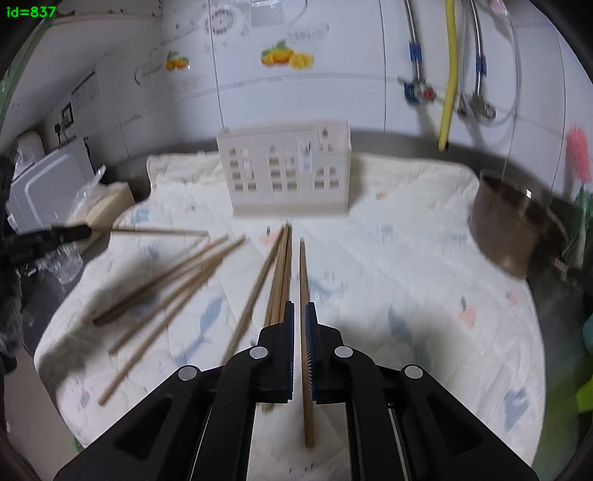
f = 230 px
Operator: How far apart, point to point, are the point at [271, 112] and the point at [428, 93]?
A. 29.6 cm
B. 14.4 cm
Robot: A.
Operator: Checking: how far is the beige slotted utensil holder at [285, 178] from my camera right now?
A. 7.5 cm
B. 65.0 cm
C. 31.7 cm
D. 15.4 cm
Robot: C.
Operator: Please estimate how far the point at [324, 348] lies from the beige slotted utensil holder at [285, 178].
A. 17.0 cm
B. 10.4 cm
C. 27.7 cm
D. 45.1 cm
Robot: C.
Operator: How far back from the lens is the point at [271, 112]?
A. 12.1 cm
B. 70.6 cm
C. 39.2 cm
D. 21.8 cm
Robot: C.
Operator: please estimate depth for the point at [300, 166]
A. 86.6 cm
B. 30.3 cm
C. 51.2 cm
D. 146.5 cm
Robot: B.
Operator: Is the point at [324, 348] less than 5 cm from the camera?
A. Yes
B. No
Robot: B.
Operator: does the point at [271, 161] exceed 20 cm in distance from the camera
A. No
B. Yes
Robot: B.
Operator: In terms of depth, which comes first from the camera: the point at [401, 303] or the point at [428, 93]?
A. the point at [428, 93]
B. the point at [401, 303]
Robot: B.
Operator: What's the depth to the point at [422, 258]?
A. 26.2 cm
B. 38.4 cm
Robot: A.
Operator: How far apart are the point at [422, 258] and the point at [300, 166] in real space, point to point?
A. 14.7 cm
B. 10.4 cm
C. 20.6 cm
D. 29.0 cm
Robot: C.
